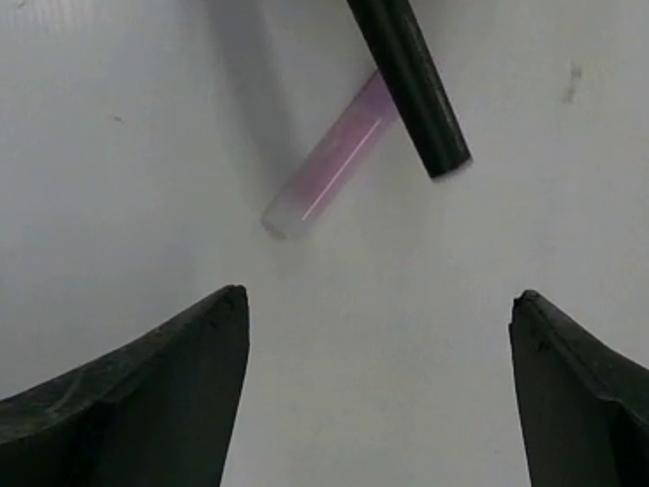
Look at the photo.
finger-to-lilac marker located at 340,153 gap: 21.0 cm.
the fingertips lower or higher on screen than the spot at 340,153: Lower.
